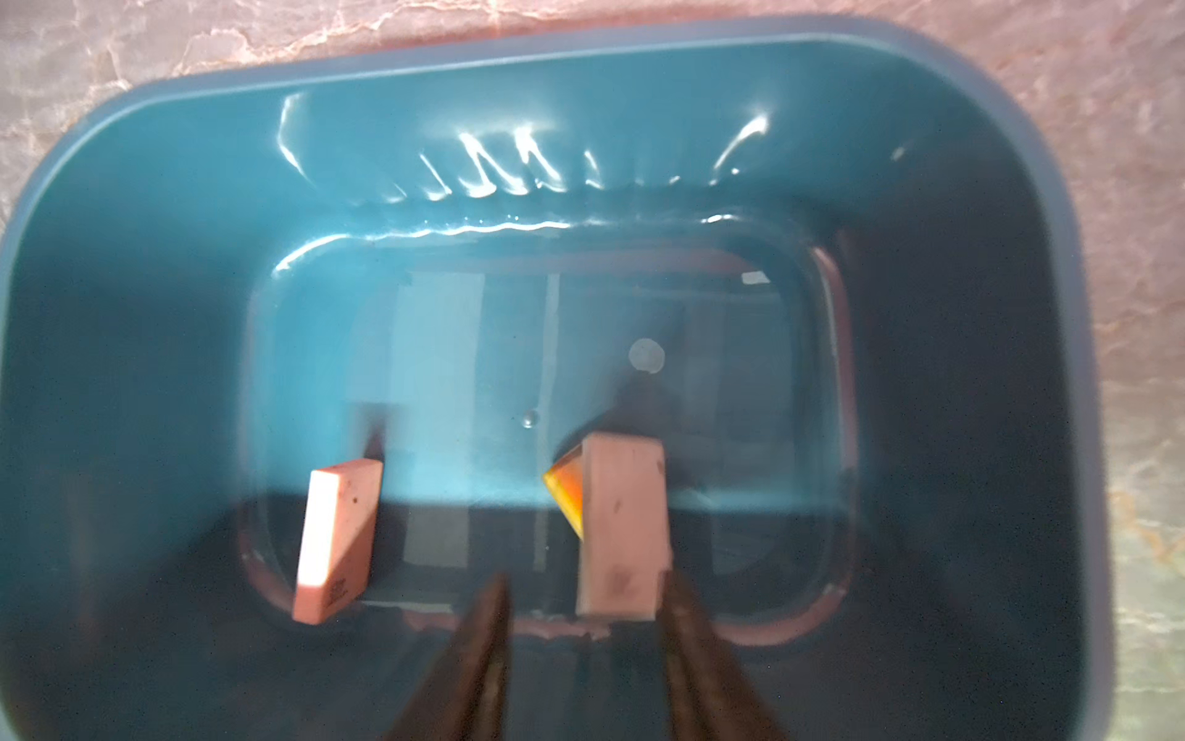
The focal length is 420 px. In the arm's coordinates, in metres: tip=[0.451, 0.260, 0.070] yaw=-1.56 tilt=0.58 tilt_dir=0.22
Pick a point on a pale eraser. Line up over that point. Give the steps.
Pale eraser: at (631, 582)
Where the gripper would land: (596, 570)
Error right in the picture ≈ 0.010 m
Error up in the picture ≈ -0.002 m
Picture right, in the arm's axes = (cos(yaw), sin(yaw)) = (cos(-1.56), sin(-1.56)) = (0.011, -1.000)
Picture up, in the arm's axes = (-sin(yaw), cos(yaw)) = (1.000, 0.011)
Move = error right × picture right + error up × picture up = 0.010 × (0.011, -1.000) + (-0.002) × (1.000, 0.011) = (-0.002, -0.010) m
Goal = tip + move = (0.451, 0.260) + (-0.002, -0.010) = (0.449, 0.250) m
Length of the move = √((-0.002)² + (-0.010)²) = 0.010 m
Lined up before moving (within 0.02 m)? 0.010 < 0.02, so yes
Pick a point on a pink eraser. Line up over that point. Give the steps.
Pink eraser: at (343, 487)
Where the gripper would land: (596, 570)
Error right in the picture ≈ -0.084 m
Error up in the picture ≈ 0.016 m
Picture right, in the arm's axes = (cos(yaw), sin(yaw)) = (cos(-1.56), sin(-1.56)) = (0.011, -1.000)
Picture up, in the arm's axes = (-sin(yaw), cos(yaw)) = (1.000, 0.011)
Move = error right × picture right + error up × picture up = -0.084 × (0.011, -1.000) + 0.016 × (1.000, 0.011) = (0.015, 0.084) m
Goal = tip + move = (0.451, 0.260) + (0.015, 0.084) = (0.466, 0.344) m
Length of the move = √(0.015² + 0.084²) = 0.085 m
Lined up before moving (within 0.02 m)? 0.085 ≥ 0.02, so no
